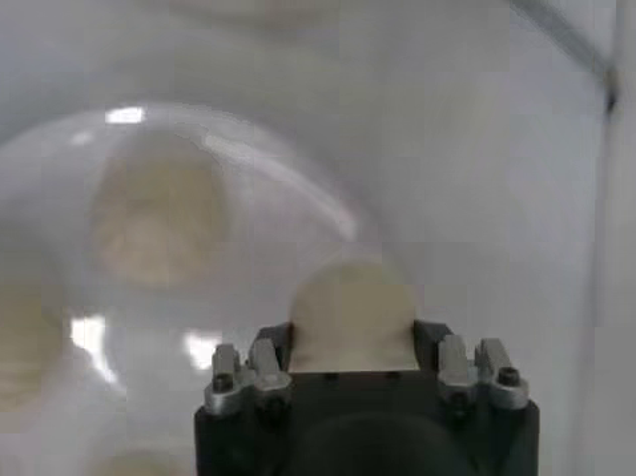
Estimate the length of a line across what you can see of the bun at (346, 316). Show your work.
True size ~ 6.6 cm
Endpoints: (290, 316), (414, 316)
Size in pixels = 414 - 290 = 124 px
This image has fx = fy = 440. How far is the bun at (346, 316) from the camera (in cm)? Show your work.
Depth = focal length * true size / size in pixels = 440 * 6.6 / 124 = 23.4 cm
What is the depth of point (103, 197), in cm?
28.3
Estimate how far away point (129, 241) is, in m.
0.289
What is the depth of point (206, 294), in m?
0.301
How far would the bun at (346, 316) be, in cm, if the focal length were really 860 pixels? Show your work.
Depth = focal length * true size / size in pixels = 860 * 6.6 / 124 = 45.8 cm
